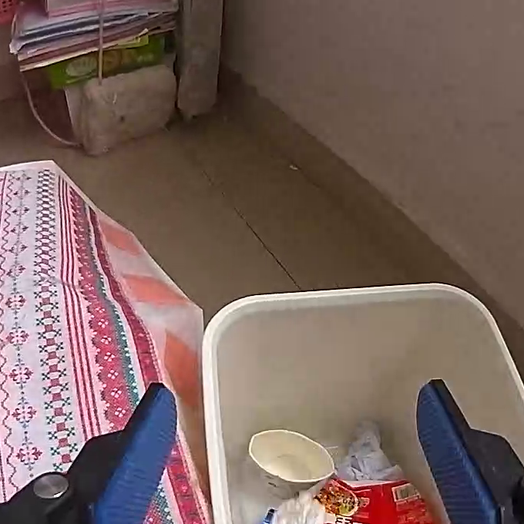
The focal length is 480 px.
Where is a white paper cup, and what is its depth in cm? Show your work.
Position in the image: (287, 458)
Endpoints: (259, 473), (317, 442)
Size in pixels = sqrt((317 - 259)^2 + (473 - 442)^2) = 66 px
Actual size ≈ 6.5 cm
Distance from the camera = focal length * actual size / size in pixels = 480 * 6.5 / 66 = 47.3 cm
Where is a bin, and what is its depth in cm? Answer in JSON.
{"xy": [475, 314], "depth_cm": 35.6}
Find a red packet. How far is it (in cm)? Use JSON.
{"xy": [384, 522], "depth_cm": 40.0}
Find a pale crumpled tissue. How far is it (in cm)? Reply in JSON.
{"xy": [369, 449], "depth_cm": 47.6}
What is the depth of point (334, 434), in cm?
50.0
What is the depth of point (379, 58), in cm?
61.9
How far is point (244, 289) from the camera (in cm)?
68.7
